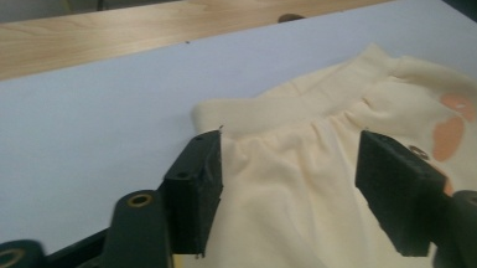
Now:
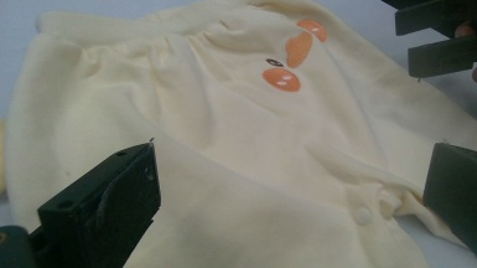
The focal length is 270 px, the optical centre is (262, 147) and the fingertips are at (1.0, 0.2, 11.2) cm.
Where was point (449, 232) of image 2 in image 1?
out of view
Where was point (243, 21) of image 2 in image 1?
[389, 102]
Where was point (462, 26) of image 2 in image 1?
out of view
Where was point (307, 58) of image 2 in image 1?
[459, 151]
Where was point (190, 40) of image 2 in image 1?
[331, 121]
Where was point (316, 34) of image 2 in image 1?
[462, 112]
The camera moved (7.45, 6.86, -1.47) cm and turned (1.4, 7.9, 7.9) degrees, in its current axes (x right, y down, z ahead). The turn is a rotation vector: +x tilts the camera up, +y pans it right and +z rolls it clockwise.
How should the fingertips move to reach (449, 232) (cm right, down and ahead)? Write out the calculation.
Same point in image 1: out of view, so can't triangulate
Estimated depth ≈ 16.6 cm
Right of the camera = (x - centre x) · depth / focal length = (449 - 262) · 16.6 / 270 = 11.5 cm
Down from the camera = (y - centre y) · depth / focal length = (232 - 147) · 16.6 / 270 = 5.2 cm
Offset = (right, down, depth) - fingertips = (11.5, 5.2, 16.6) - (1.0, 0.2, 11.2) = (10.5, 5.0, 5.4) cm
Between the fingers? no
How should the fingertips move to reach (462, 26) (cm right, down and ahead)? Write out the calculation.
Same point in image 1: out of view, so can't triangulate
Estimated depth ≈ 22.4 cm
Right of the camera ≈ 16.8 cm
Down from the camera ≈ -10.2 cm
Offset = (right, down, depth) - fingertips = (16.8, -10.2, 22.4) - (1.0, 0.2, 11.2) = (15.8, -10.4, 11.2) cm
Between the fingers? no
